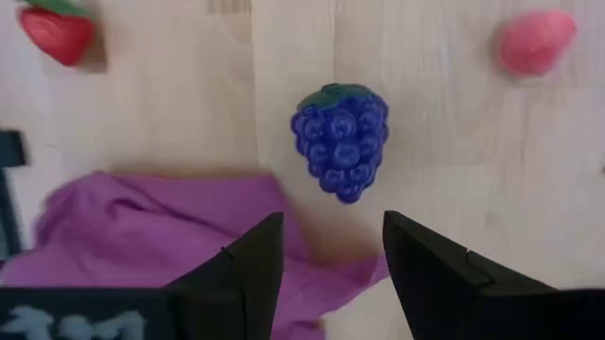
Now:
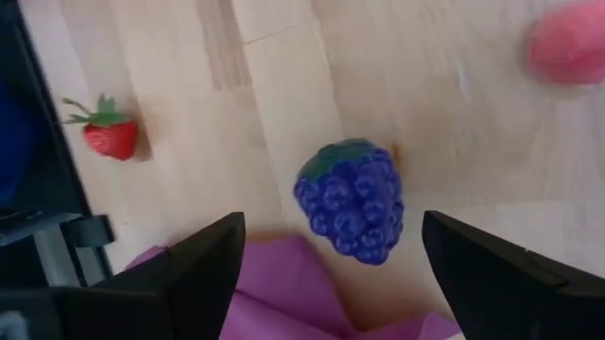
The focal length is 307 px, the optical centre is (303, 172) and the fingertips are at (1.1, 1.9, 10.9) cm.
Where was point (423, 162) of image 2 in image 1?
[399, 122]
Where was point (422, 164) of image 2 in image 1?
[397, 123]
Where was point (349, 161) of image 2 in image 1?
[355, 98]
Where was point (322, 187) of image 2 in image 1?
[329, 117]
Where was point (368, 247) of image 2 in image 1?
[353, 181]
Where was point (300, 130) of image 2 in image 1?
[292, 74]
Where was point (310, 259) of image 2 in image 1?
[281, 199]
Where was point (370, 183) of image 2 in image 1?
[371, 121]
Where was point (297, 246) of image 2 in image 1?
[269, 186]
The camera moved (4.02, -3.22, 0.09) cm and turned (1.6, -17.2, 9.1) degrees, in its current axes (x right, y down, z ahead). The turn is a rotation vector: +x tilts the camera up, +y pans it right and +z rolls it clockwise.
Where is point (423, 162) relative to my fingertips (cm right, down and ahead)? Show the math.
In image 1: (399, 122)
Lens distortion: small
With the camera's turn undone = (399, 122) rotated by (-1.6, 17.2, -9.1) degrees = (503, 99)
Parallax in x = 503 - 423 = 80 px
Pixels from centre = 503 - 303 = 200 px
Depth = (focal length · move right - pixels from centre · move ahead) / parallax = (307 · 4.02 - 200 · 0.09) / 80 = (1234.14 - 18) / 80 = 1216.14 / 80 = 15.2 cm
Right of the camera = (x - centre x) · depth / focal length = (423 - 303) · 15.2 / 307 = 5.9 cm
Down from the camera = (y - centre y) · depth / focal length = (162 - 172) · 15.2 / 307 = -0.5 cm
Offset = (right, down, depth) - fingertips = (5.9, -0.5, 15.2) - (1.1, 1.9, 10.9) = (4.8, -2.4, 4.3) cm
Between the fingers? no
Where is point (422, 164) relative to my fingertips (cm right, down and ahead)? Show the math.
In image 1: (397, 123)
Lens distortion: small
With the camera's turn undone = (397, 123) rotated by (-1.6, 17.2, -9.1) degrees = (500, 101)
Parallax in x = 500 - 422 = 78 px
Pixels from centre = 500 - 303 = 197 px
Depth = (focal length · move right - pixels from centre · move ahead) / parallax = (307 · 4.02 - 197 · 0.09) / 78 = (1234.14 - 17.73) / 78 = 1216.41 / 78 = 15.6 cm
Right of the camera = (x - centre x) · depth / focal length = (422 - 303) · 15.6 / 307 = 6.0 cm
Down from the camera = (y - centre y) · depth / focal length = (164 - 172) · 15.6 / 307 = -0.4 cm
Offset = (right, down, depth) - fingertips = (6.0, -0.4, 15.6) - (1.1, 1.9, 10.9) = (4.9, -2.3, 4.7) cm
Between the fingers? no
